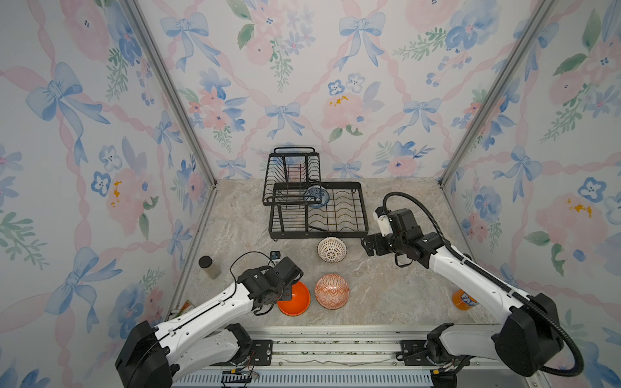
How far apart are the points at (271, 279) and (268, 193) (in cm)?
34.0
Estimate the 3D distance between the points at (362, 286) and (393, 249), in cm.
26.0
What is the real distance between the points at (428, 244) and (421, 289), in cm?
39.4
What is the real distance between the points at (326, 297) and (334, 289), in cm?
4.2
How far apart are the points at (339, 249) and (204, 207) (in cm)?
69.9
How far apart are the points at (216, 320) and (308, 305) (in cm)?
37.6
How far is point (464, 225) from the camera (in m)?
1.116
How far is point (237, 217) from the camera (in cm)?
108.9
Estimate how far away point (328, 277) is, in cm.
84.9
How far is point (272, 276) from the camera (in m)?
0.617
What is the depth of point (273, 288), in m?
0.569
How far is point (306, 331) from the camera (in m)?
0.817
